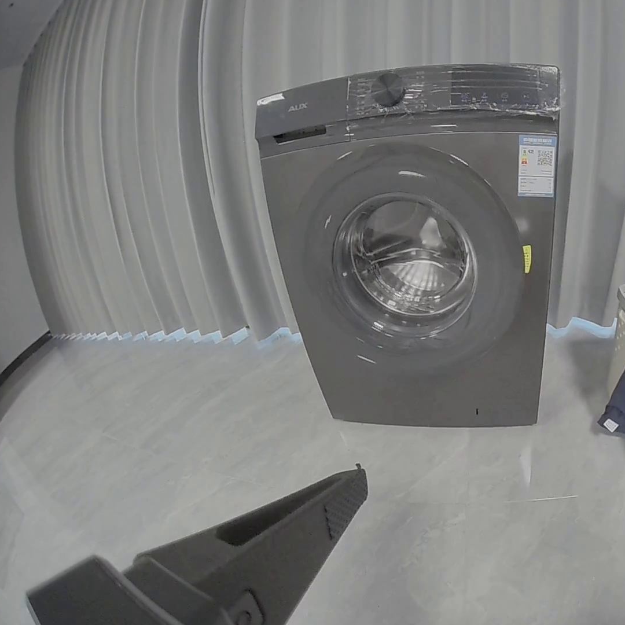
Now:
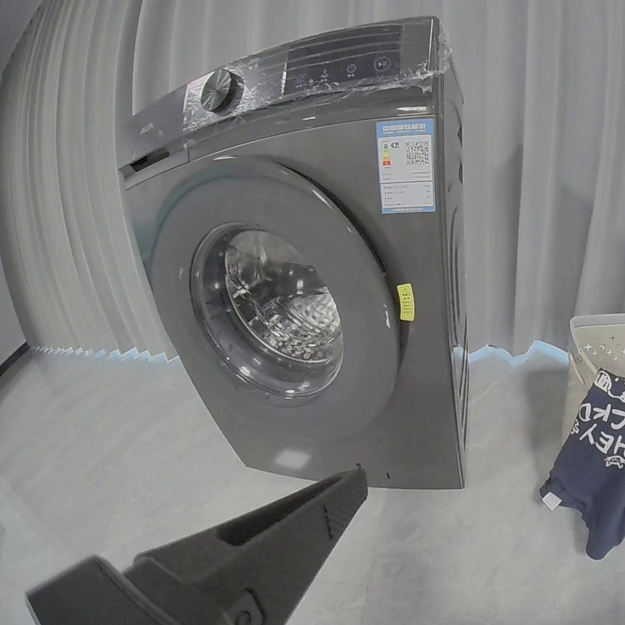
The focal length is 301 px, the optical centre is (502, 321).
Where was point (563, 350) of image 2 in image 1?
[599, 322]
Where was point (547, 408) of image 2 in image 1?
[591, 367]
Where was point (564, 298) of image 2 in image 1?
[600, 279]
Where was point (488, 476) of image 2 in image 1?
[552, 416]
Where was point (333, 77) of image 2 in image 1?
[491, 99]
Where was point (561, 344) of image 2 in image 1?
[596, 318]
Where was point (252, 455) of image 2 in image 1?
[347, 403]
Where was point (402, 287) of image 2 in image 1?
[525, 248]
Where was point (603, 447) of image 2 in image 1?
out of view
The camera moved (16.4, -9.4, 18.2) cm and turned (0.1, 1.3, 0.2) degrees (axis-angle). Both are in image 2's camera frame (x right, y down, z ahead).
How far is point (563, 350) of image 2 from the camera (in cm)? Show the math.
Same point in image 1: (599, 322)
Lens distortion: small
Corrected for the turn = (599, 322) rotated by (-0.1, -1.3, -0.2) degrees = (592, 322)
Shift in x = 592 - 563 = 29 px
Pixels from centre = 592 - 502 = 90 px
Depth = (focal length * move right - pixels from centre * move ahead) / shift = (301 * 16.4 - 90 * 18.2) / 29 = (4936.4 - 1638) / 29 = 3298.4 / 29 = 113.7 cm
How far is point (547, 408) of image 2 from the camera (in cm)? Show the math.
Same point in image 1: (591, 367)
Lens distortion: small
Corrected for the turn = (591, 367) rotated by (-0.1, -1.3, -0.2) degrees = (584, 367)
Shift in y = 367 - 408 = -41 px
Pixels from centre = 367 - 321 = 46 px
Depth = (focal length * move down - pixels from centre * move ahead) / shift = (301 * (-9.4) - 46 * 18.2) / (-41) = (-2829.4 - 837.2) / (-41) = -3666.6 / (-41) = 89.4 cm
